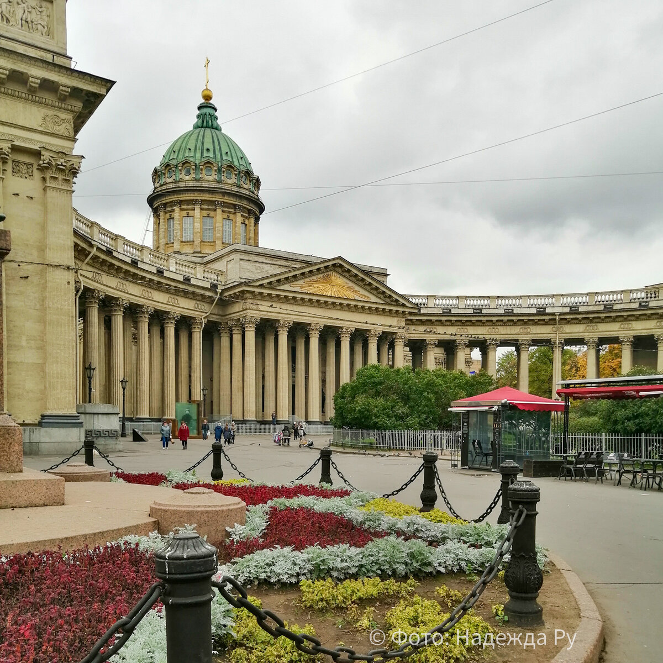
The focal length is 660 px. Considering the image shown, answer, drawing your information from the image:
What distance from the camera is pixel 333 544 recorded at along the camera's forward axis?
801 cm

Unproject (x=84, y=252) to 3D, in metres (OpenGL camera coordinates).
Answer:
(-13.57, 4.32, -36.09)

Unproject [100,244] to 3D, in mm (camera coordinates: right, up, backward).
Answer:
(-13656, 5152, -38938)

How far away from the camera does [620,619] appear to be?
657 cm

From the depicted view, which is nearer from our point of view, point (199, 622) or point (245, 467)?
point (199, 622)

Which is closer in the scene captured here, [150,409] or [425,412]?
[425,412]

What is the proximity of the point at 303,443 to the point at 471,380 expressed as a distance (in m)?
12.0

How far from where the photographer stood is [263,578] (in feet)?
22.4

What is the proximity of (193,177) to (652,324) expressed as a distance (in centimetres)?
4632

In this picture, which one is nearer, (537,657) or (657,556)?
(537,657)

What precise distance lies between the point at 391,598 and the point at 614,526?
688cm

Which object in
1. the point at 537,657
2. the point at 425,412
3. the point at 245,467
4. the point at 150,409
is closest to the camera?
the point at 537,657

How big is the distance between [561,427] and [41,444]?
914 inches

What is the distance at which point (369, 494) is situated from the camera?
40.1 ft

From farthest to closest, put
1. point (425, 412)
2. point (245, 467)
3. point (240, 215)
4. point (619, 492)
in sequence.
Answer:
point (240, 215), point (425, 412), point (245, 467), point (619, 492)

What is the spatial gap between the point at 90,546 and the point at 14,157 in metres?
20.8

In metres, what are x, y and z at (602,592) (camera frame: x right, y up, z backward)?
(3.09, -2.97, -7.50)

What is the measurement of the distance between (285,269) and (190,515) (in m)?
50.2

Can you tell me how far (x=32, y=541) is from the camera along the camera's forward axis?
660 cm

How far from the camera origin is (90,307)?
38.4 m

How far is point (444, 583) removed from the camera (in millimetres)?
7277

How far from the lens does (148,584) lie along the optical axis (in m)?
5.77

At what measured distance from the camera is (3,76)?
2283cm
